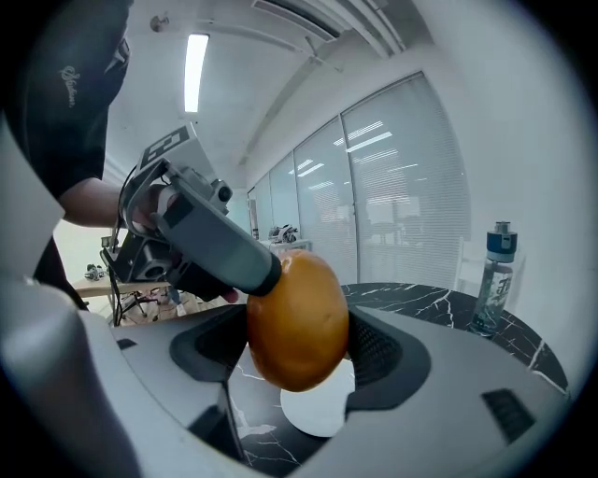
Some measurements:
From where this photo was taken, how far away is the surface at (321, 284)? Around 3 in.
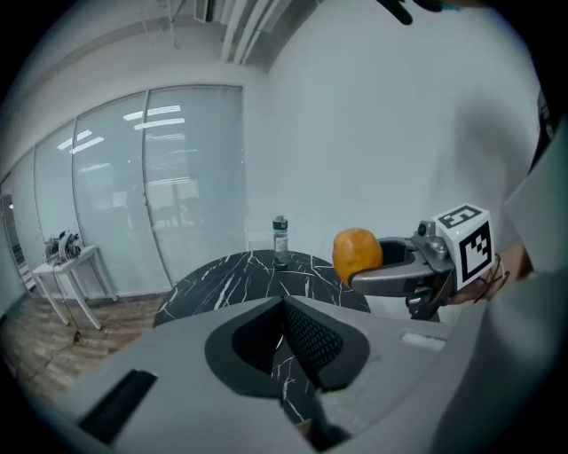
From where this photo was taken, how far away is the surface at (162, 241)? Around 46 in.
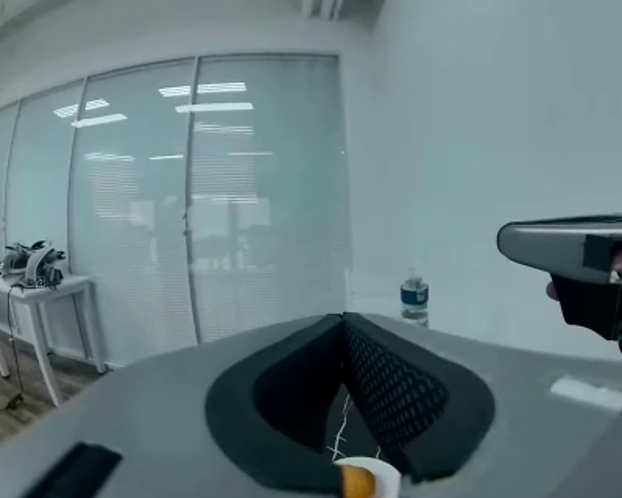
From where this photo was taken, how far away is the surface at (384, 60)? Around 47 in.
